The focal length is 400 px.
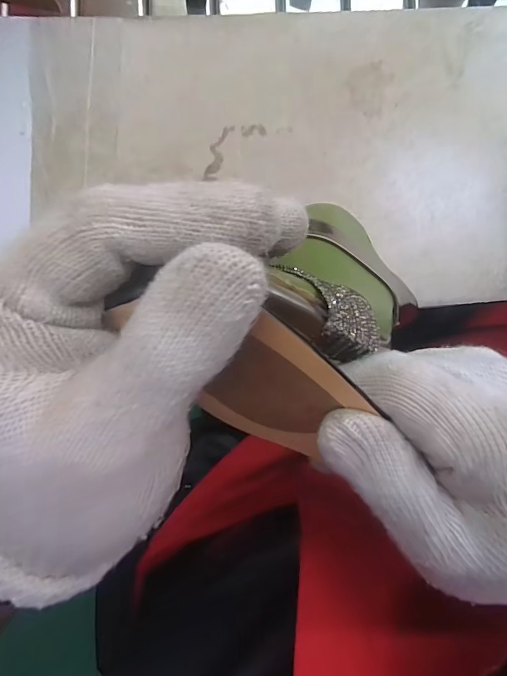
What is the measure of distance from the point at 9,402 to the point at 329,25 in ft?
1.136

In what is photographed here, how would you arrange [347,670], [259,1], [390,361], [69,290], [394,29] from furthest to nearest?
[259,1] > [394,29] > [347,670] > [390,361] > [69,290]

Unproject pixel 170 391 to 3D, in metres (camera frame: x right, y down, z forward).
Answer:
(-0.019, 0.012, 0.109)

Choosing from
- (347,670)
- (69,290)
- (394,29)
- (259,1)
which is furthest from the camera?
(259,1)

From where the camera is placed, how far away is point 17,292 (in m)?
0.118

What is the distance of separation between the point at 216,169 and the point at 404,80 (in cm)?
17.3

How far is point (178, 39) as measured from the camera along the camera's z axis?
30.5cm

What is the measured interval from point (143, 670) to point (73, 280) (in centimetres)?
24.0

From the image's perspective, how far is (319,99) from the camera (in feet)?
0.988

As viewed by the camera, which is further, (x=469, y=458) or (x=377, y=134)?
(x=377, y=134)

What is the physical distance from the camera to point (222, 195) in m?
0.115

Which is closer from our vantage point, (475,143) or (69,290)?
(69,290)

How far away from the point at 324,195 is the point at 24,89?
255mm

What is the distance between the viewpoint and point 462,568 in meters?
0.148

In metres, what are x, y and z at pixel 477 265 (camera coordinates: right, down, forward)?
(0.187, -0.062, 0.306)

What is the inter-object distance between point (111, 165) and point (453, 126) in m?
0.283

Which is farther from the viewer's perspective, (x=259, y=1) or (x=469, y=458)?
(x=259, y=1)

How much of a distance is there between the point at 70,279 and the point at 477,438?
134mm

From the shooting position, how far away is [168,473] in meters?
0.136

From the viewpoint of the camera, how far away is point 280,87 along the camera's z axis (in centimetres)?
30.4

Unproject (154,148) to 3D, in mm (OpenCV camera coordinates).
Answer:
(-78, -157, 321)

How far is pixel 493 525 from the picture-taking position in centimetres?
14.0

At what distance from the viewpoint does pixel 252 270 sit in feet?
0.325
